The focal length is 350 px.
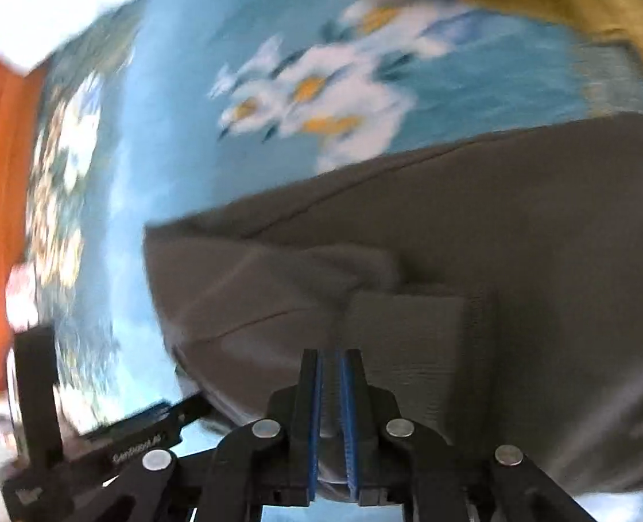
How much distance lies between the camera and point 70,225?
1.353 feet

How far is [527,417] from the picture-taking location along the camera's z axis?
0.142m

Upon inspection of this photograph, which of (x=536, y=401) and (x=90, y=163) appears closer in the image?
(x=536, y=401)

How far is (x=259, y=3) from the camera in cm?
23.1

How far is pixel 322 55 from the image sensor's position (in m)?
0.207

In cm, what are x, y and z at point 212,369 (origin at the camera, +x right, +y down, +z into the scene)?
(-6.5, 6.5, 19.7)

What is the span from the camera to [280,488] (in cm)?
6.6

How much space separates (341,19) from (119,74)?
30.4 cm

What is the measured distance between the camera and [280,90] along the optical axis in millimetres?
225

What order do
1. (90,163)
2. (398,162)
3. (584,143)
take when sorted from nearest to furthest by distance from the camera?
(584,143)
(398,162)
(90,163)

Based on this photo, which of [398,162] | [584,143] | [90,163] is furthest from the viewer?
[90,163]

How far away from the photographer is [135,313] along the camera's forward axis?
0.330 m

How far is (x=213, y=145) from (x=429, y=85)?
0.165m

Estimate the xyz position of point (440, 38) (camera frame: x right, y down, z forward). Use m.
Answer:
(0.069, -0.130, 0.169)

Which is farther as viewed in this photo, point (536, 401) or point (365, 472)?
point (536, 401)

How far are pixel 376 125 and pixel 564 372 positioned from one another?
0.167 meters

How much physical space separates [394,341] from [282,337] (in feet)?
0.195

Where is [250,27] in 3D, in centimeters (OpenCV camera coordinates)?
(-5.8, -18.8, 23.6)

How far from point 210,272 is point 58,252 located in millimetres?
424

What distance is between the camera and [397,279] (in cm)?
16.6

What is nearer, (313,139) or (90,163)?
(313,139)

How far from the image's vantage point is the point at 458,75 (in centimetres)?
16.7

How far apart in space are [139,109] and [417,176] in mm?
298
